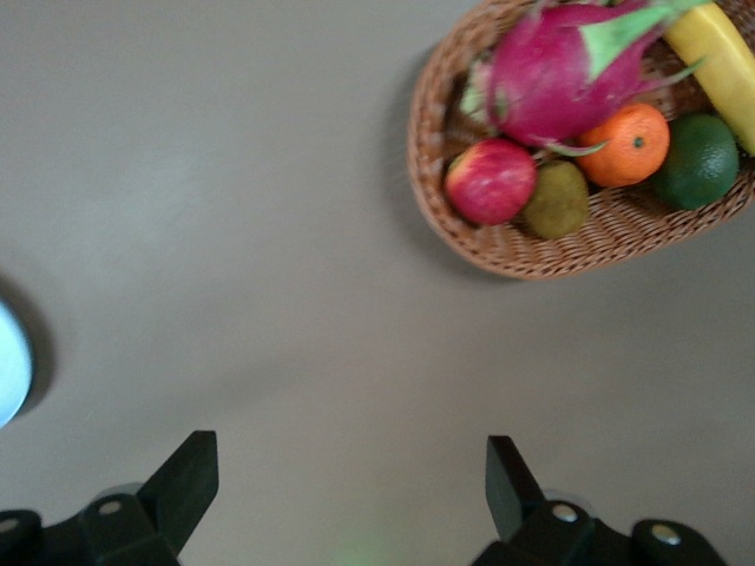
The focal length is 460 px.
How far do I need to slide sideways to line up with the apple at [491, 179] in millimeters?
right 99
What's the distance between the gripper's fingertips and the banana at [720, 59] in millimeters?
439
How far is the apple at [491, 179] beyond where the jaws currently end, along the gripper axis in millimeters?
218
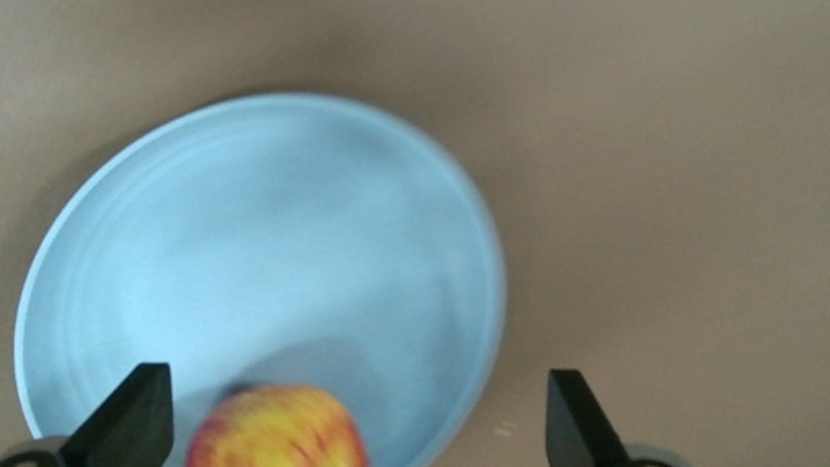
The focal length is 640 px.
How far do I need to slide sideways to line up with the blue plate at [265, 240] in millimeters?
left 48
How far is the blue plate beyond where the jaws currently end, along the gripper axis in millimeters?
110
